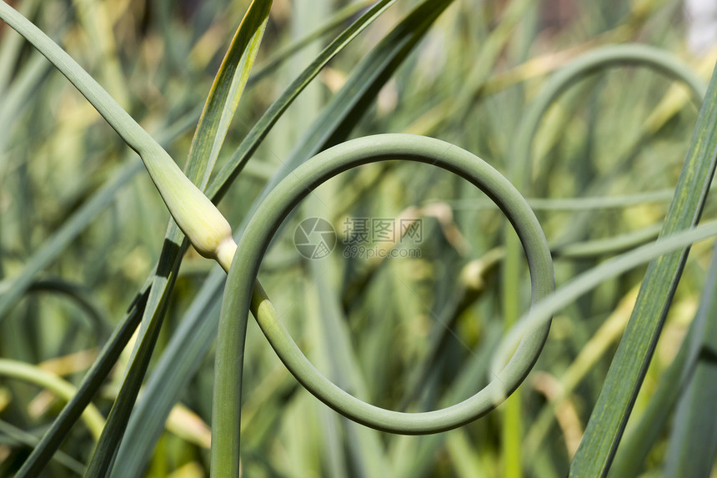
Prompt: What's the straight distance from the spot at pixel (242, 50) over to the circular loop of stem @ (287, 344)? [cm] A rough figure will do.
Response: 9

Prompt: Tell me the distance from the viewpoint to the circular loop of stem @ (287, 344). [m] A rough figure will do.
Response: 0.18

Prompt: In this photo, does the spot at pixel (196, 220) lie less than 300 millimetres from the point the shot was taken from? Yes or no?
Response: Yes

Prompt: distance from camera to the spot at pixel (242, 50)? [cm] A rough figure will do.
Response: 22

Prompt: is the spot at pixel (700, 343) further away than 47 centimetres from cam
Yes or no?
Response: No

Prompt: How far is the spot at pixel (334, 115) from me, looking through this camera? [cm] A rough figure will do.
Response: 27

